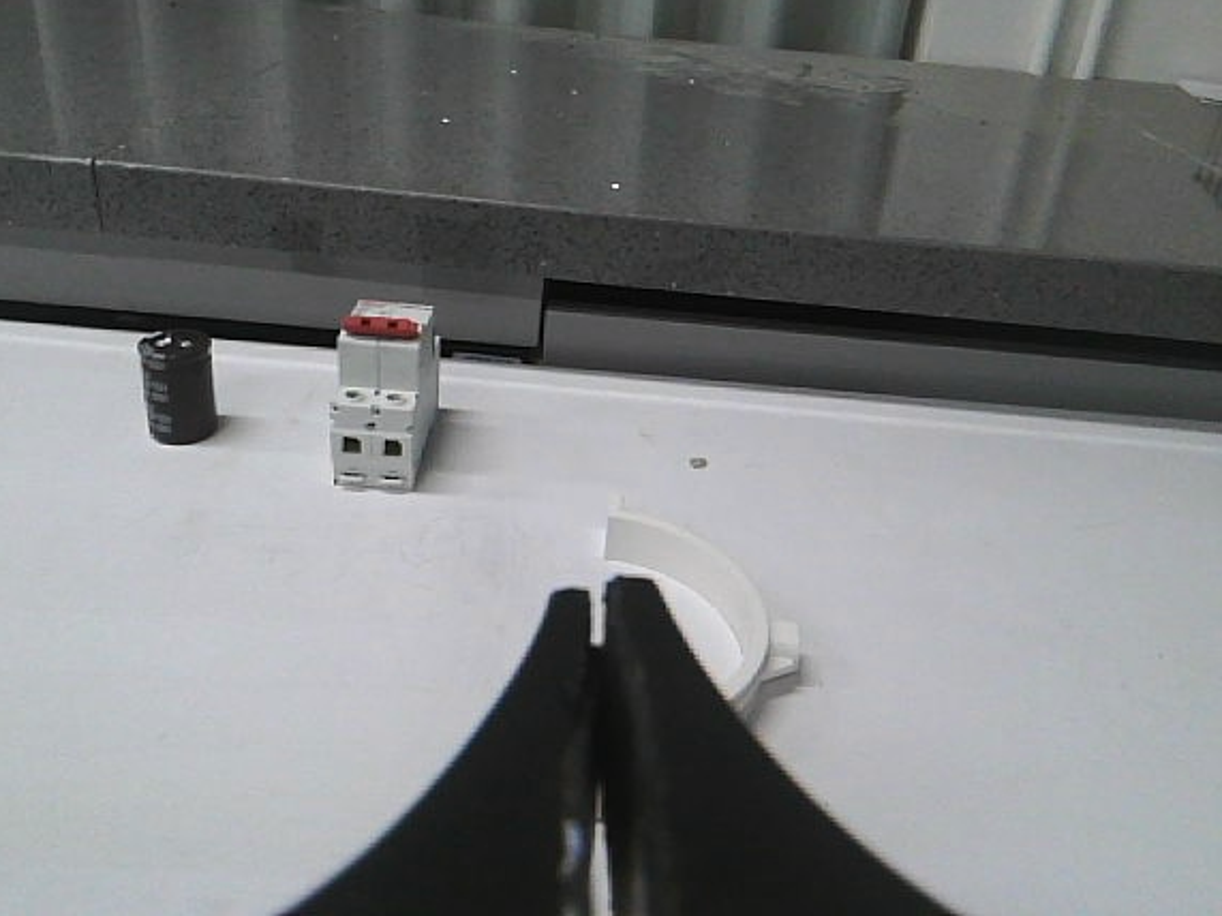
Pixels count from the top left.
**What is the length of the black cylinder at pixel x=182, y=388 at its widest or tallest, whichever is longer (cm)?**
~5.4 centimetres

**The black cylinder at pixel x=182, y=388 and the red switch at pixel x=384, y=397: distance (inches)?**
~3.7 inches

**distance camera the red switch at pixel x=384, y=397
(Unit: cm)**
~45.7 centimetres

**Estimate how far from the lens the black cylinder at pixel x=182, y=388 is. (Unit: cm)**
~47.1 centimetres

